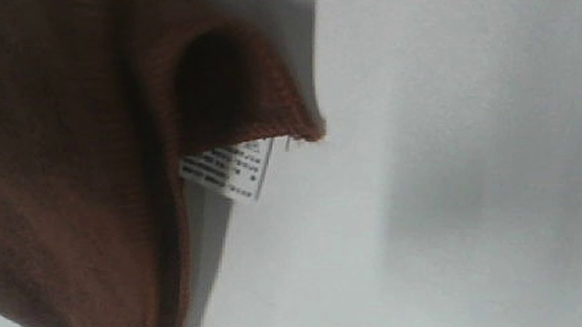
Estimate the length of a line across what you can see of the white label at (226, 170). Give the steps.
True span ~ 1.4 cm
Endpoints: (226, 147), (226, 196)
Span in the image = 196 - 147 = 49 px
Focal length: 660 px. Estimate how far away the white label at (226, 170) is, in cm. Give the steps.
Depth = focal length * true span / span in the image = 660 * 1.4 / 49 = 18.9 cm
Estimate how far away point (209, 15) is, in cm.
16.4
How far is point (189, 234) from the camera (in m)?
0.199
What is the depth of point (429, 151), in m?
0.160
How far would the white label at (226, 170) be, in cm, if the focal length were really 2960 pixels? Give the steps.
Depth = focal length * true span / span in the image = 2960 * 1.4 / 49 = 84.6 cm
